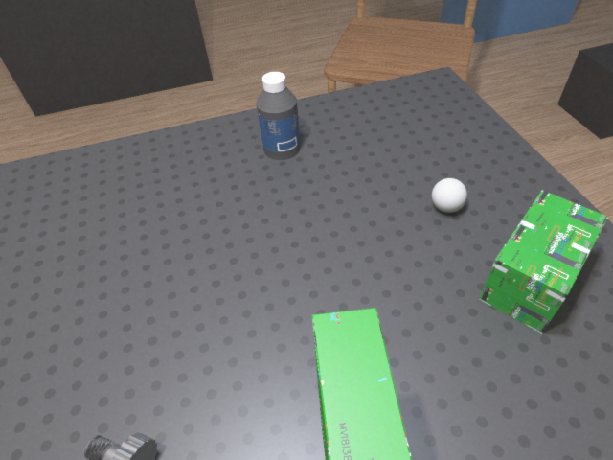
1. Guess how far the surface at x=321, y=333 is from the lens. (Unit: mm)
260 mm
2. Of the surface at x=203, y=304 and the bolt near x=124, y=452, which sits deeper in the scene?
the surface at x=203, y=304
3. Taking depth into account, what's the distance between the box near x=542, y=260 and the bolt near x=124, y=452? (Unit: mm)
408 mm
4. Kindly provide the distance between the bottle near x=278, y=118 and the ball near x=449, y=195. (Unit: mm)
246 mm
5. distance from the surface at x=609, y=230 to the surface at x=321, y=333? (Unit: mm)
462 mm
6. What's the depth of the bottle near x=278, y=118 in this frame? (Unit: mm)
615 mm
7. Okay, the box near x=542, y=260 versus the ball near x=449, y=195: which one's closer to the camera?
the box
